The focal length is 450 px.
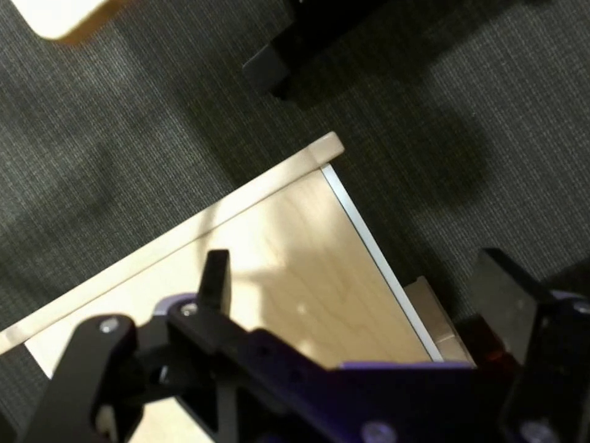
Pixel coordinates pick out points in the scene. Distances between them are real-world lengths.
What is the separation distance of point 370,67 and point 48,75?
819mm

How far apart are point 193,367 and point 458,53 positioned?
1.07m

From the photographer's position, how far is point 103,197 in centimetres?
118.2

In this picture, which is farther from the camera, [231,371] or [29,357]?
[29,357]

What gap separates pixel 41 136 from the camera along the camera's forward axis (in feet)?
3.85

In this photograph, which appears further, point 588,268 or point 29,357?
point 29,357

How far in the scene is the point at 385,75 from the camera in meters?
1.04

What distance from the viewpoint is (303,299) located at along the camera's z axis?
40.0cm

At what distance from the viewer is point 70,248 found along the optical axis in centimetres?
122.0

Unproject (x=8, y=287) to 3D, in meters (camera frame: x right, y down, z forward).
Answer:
(-0.832, 0.192, 1.268)

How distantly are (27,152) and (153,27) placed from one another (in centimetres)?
48.7

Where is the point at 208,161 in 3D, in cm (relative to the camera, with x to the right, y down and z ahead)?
(-21.9, -15.2, 113.0)

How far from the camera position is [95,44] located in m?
1.11

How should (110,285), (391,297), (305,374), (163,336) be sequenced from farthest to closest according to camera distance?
(110,285) > (391,297) > (163,336) > (305,374)

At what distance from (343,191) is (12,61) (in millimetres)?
1160

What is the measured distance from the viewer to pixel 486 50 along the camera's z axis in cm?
101.2

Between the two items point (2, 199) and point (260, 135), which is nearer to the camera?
point (260, 135)

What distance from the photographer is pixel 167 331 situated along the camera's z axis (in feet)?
0.36

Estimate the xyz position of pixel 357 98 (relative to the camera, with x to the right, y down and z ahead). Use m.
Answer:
(0.144, -0.286, 1.060)

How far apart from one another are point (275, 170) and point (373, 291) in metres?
0.13

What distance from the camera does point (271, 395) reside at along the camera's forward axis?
8.1cm

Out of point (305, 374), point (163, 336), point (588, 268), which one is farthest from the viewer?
point (588, 268)

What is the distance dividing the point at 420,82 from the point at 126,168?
2.483 feet
